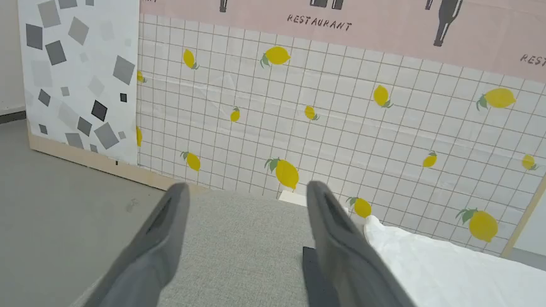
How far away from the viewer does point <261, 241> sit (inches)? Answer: 15.9 inches.
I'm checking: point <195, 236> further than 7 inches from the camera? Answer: Yes.
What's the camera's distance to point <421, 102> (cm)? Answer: 88.3 centimeters.
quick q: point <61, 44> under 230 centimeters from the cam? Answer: Yes.
